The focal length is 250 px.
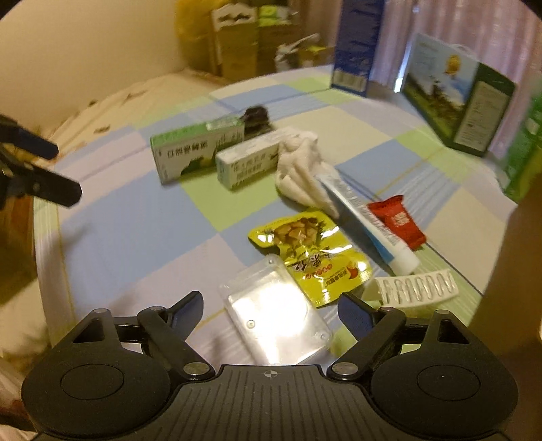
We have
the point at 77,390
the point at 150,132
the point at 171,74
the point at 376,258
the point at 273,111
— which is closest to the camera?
the point at 77,390

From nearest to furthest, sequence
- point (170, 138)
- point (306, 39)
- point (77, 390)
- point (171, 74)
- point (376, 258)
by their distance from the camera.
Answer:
point (77, 390), point (376, 258), point (170, 138), point (306, 39), point (171, 74)

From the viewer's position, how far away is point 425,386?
44 mm

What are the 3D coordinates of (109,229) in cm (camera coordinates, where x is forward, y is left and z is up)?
(25.1, 18.5, 0.7)

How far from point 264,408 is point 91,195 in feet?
1.169

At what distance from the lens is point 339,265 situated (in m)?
0.215

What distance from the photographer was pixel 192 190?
291 millimetres

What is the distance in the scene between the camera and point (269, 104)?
0.446 m

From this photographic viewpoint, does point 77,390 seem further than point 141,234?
No

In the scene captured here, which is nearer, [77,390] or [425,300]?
[77,390]

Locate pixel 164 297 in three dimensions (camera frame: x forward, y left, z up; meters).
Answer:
(0.206, 0.093, -0.055)

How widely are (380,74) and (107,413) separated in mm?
819

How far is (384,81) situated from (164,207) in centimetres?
68.8

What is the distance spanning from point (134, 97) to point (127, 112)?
0.709 ft

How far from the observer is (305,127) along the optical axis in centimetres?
39.4

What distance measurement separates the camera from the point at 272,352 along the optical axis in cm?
17.5

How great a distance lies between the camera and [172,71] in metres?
1.405

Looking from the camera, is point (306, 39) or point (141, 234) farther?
point (306, 39)

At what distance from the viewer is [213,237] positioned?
250mm

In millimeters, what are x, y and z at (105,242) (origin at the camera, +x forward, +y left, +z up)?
(239, 183, -8)

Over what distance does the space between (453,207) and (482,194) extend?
110 mm

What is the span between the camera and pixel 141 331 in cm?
8.0

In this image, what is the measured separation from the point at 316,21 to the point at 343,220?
179.4 cm
